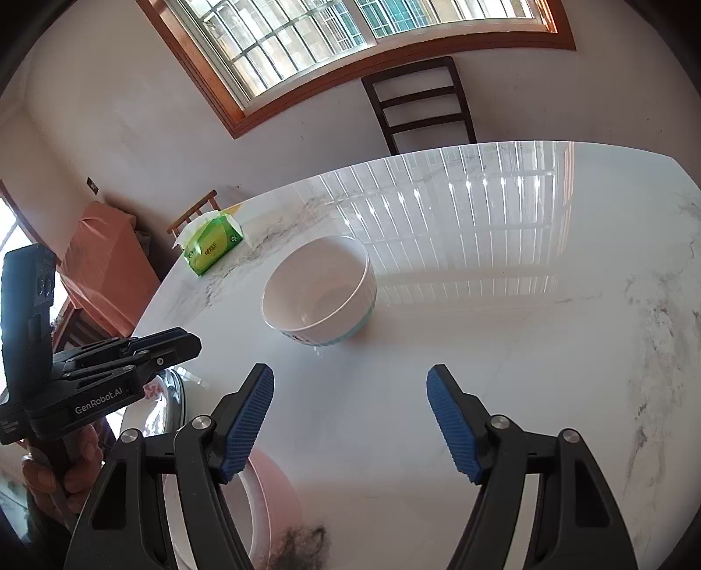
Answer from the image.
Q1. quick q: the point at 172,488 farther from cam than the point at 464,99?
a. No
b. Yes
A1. a

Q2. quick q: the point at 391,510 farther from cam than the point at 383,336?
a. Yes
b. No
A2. b

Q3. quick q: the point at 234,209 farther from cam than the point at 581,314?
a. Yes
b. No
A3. a

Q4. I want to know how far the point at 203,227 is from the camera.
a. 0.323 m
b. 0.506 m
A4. b

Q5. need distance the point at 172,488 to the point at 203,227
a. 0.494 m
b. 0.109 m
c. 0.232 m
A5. a

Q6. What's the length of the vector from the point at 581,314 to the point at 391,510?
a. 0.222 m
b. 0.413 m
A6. a

